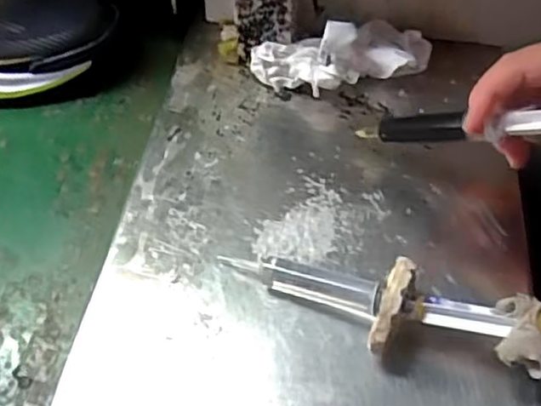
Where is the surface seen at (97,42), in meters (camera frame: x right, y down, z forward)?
(-0.119, -0.113, 0.460)

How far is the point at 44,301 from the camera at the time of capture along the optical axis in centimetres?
39.7

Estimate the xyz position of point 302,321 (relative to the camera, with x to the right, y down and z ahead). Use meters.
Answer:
(0.017, 0.060, 0.346)

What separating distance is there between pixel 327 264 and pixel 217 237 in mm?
64

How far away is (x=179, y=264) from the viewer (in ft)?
1.221

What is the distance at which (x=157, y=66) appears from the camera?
50.7cm

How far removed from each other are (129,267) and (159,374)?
63 mm

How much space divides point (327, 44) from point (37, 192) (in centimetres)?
20.9

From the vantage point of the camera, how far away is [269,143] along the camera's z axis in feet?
1.384

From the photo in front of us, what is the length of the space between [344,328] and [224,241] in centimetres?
8.5

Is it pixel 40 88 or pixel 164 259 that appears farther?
pixel 40 88

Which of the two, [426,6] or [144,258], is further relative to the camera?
[426,6]

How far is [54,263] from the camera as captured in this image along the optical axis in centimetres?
41.2

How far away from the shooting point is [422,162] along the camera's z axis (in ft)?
1.326

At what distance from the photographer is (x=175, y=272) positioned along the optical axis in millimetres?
370

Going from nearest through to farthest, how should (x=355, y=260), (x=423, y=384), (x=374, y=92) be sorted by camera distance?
1. (x=423, y=384)
2. (x=355, y=260)
3. (x=374, y=92)

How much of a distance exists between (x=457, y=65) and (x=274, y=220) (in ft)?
0.601

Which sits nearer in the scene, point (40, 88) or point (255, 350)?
point (255, 350)

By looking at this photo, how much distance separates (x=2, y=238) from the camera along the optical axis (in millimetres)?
423

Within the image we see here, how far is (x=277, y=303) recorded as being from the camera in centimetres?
35.3

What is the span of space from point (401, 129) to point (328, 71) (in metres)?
0.072

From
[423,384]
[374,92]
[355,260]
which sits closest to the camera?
[423,384]

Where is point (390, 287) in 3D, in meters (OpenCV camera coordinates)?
(0.059, 0.040, 0.318)
